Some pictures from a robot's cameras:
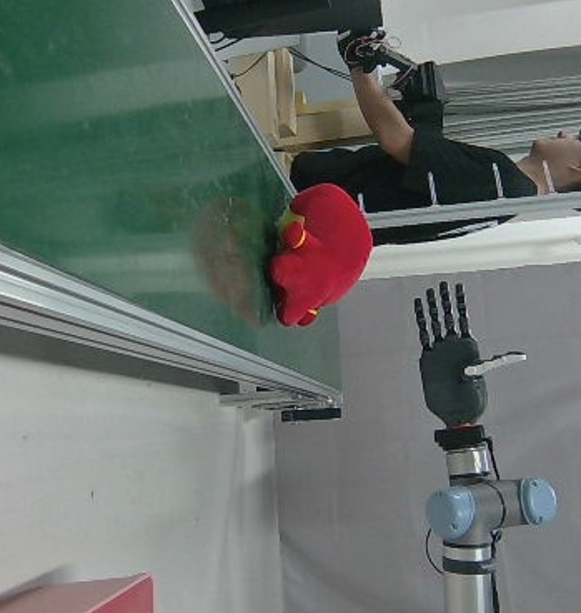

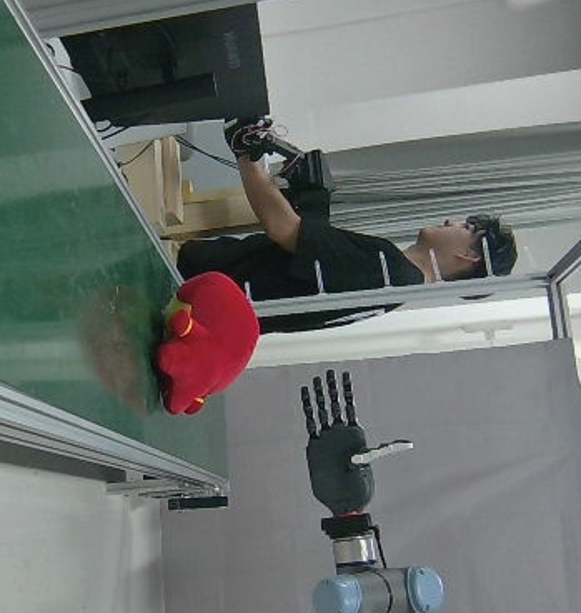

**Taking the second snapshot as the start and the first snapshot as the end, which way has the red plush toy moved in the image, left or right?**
right

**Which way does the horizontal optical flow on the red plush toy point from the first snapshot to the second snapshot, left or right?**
left

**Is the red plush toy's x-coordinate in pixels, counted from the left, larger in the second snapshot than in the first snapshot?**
no

